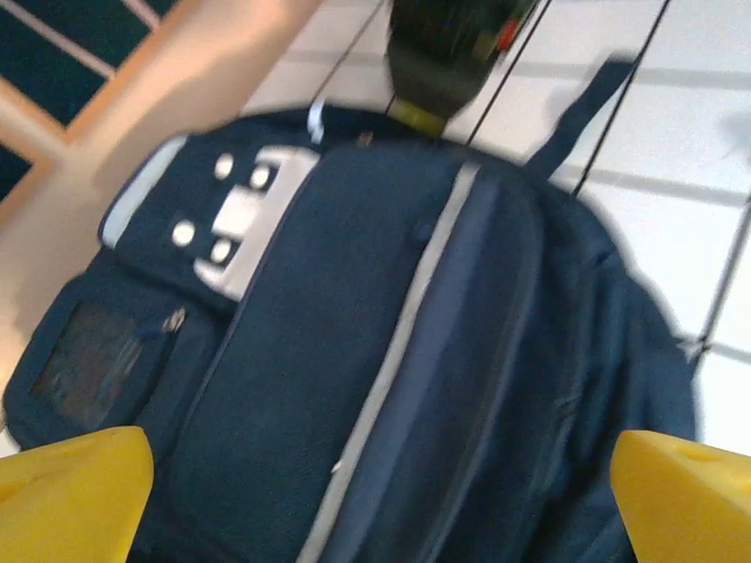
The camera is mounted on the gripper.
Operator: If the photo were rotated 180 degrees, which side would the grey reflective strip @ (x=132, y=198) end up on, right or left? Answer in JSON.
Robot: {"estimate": "right"}
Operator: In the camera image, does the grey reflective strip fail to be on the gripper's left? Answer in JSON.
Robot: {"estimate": "no"}
